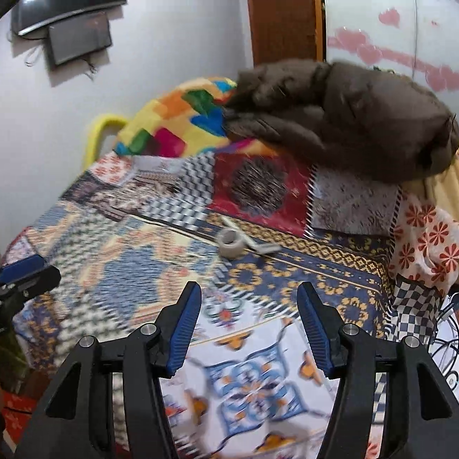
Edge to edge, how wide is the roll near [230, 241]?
4 cm.
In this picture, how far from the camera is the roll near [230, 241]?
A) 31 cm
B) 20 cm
A) 31 cm
